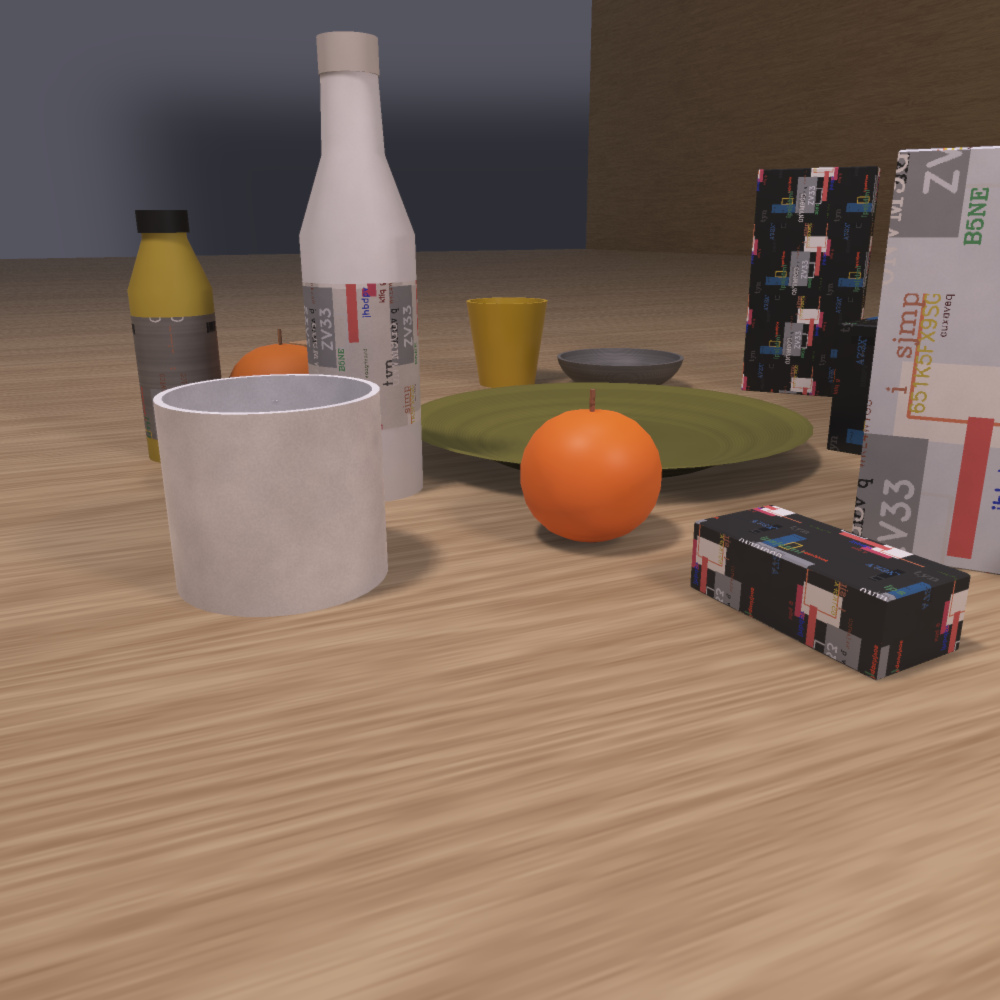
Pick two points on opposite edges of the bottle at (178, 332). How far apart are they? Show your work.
Actual size ≈ 4.8 cm
Endpoints: (134, 338), (215, 328)
Size in the image = √((215 - 134)² + (338 - 328)²) = 82 px
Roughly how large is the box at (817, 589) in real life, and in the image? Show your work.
Actual size ≈ 9.9 cm
Endpoints: (693, 546), (959, 639)
Size in the image = √((959 - 693)² + (639 - 546)²) = 282 px
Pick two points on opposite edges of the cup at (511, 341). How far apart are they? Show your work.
Actual size ≈ 6.1 cm
Endpoints: (473, 343), (540, 340)
Size in the image = √((540 - 473)² + (343 - 340)²) = 67 px
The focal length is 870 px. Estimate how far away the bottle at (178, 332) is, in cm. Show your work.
Distance from the camera = focal length · actual size / size in the image = 870 · 4.8 / 82 = 50.9 cm
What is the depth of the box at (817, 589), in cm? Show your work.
Distance from the camera = focal length · actual size / size in the image = 870 · 9.9 / 282 = 30.5 cm
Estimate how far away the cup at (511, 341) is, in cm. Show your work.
Distance from the camera = focal length · actual size / size in the image = 870 · 6.1 / 67 = 79.2 cm
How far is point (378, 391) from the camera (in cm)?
35.2
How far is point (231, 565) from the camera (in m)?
0.329
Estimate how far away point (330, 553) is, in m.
0.336
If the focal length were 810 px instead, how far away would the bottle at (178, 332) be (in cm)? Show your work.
Distance from the camera = focal length · actual size / size in the image = 810 · 4.8 / 82 = 47.4 cm
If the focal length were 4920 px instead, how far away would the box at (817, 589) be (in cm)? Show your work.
Distance from the camera = focal length · actual size / size in the image = 4920 · 9.9 / 282 = 172.7 cm
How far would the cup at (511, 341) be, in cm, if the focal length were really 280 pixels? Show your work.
Distance from the camera = focal length · actual size / size in the image = 280 · 6.1 / 67 = 25.5 cm
